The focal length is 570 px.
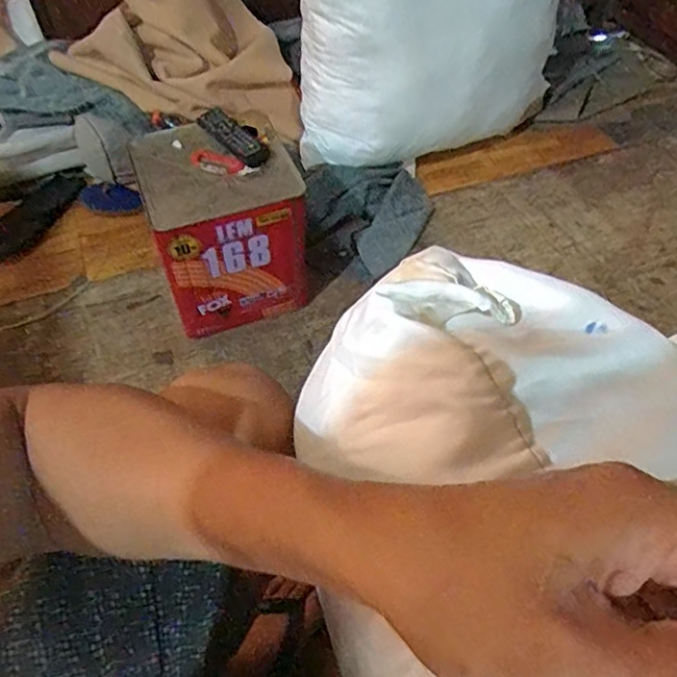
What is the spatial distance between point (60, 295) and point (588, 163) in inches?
44.56

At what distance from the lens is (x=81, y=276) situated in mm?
1098

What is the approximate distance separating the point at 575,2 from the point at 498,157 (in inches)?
25.58

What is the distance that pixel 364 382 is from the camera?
294mm

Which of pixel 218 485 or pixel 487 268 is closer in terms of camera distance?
pixel 218 485

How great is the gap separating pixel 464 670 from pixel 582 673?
0.097 ft

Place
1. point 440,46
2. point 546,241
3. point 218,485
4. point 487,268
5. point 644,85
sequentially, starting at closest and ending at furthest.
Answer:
point 218,485, point 487,268, point 440,46, point 546,241, point 644,85

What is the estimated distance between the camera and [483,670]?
6.02 inches

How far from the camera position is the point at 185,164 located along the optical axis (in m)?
0.895

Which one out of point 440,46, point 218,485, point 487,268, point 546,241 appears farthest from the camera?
point 546,241

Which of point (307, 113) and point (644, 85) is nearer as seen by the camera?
point (307, 113)

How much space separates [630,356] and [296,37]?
3.580ft

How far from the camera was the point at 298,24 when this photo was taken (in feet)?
3.765

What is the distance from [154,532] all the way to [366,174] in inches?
38.37

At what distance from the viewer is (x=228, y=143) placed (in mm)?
913

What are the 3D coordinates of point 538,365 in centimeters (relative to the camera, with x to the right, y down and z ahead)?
(9.5, 1.3, 27.8)

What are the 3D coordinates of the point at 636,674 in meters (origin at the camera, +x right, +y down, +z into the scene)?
(0.075, 0.085, 0.145)

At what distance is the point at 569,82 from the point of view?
4.798ft

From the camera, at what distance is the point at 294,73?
48.36 inches

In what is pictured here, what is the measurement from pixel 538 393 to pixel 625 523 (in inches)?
4.63

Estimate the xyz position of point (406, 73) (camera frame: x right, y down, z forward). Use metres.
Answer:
(0.120, -0.473, 1.038)

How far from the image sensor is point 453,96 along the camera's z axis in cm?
109.9

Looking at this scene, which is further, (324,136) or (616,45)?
(616,45)
